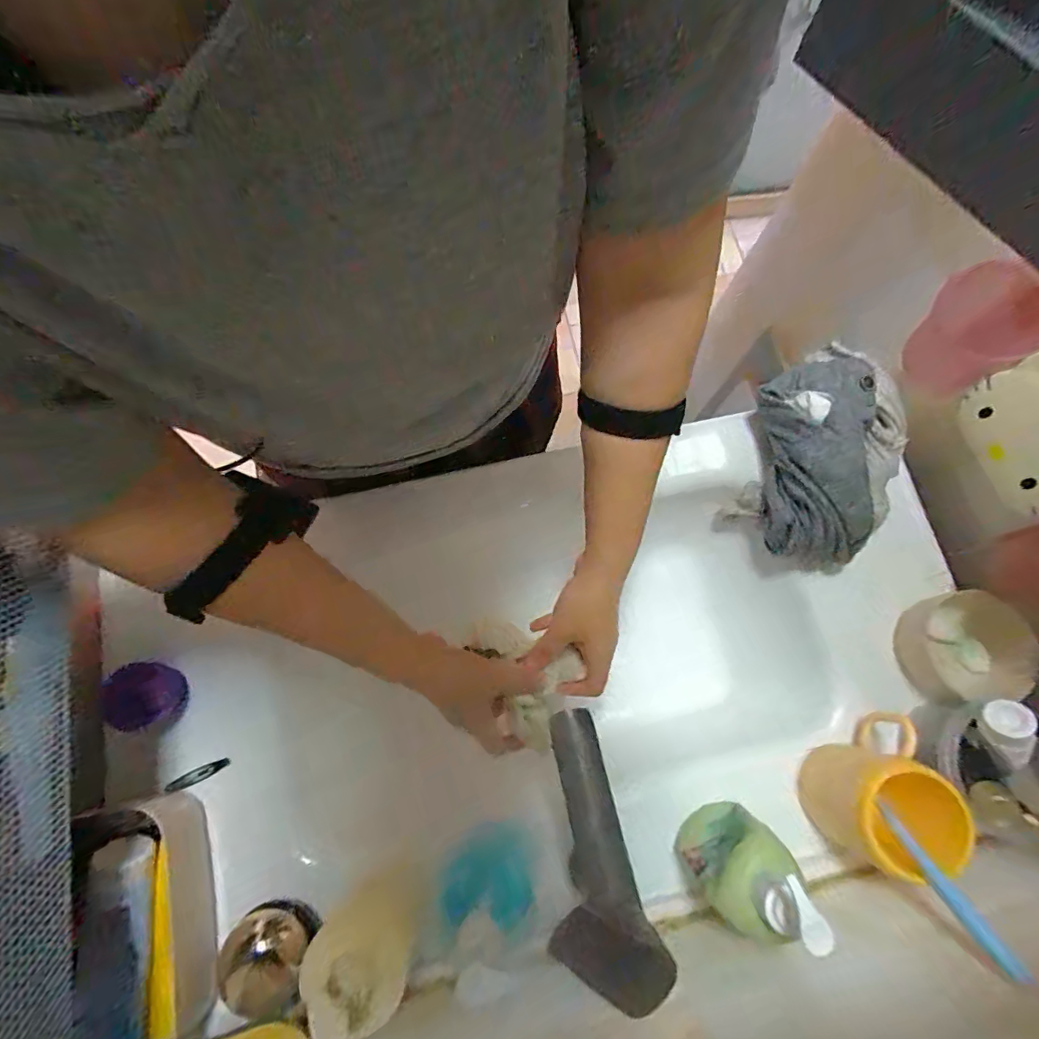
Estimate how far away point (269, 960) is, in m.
0.41
